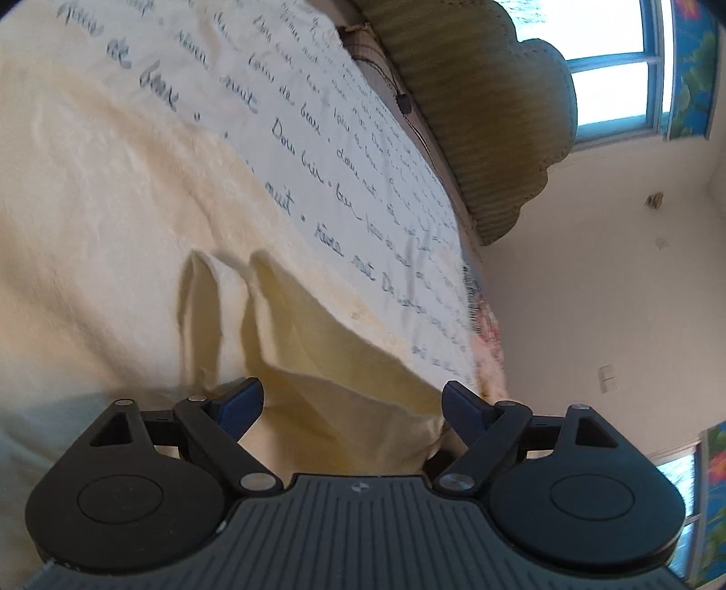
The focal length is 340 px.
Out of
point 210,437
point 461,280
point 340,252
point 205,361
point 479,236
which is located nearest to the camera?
point 210,437

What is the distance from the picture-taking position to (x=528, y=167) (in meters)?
1.668

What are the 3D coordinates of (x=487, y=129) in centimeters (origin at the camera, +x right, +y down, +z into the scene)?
(63.9, -87.8, 144.7)

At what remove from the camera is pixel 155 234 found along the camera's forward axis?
12.5 cm

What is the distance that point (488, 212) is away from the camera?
6.695 ft

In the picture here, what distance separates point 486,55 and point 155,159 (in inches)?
59.10

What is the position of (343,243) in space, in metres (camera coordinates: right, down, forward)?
(-0.016, -0.062, 0.338)

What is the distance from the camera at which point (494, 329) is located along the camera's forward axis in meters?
1.526

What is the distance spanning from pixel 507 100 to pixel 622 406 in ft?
6.101

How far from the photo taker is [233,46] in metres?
0.230

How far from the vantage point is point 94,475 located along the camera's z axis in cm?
5.0

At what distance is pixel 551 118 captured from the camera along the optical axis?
132.9 centimetres

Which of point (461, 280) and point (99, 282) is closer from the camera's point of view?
point (99, 282)

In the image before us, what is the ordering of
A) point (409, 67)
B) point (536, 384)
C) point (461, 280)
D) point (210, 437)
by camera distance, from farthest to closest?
point (536, 384)
point (409, 67)
point (461, 280)
point (210, 437)

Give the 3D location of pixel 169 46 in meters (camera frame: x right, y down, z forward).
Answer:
(-0.138, -0.187, 0.162)

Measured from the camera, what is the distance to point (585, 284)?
1895mm

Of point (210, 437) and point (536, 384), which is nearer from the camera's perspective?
point (210, 437)

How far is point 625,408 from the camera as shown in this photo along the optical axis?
60.72 inches

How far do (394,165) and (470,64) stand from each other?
1.040 meters

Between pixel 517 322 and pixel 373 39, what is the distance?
1.853 m

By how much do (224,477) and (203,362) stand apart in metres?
0.081

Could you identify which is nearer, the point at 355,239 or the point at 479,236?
the point at 355,239

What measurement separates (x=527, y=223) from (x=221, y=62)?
238.8cm
